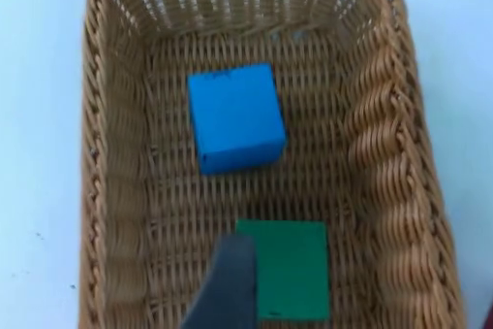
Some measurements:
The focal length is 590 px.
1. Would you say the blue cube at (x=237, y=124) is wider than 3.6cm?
yes
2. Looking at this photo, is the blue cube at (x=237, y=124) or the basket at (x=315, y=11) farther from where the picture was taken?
basket
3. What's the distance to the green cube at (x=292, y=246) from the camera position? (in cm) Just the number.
31.6
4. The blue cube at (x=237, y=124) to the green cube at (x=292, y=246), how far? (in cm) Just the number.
7.4
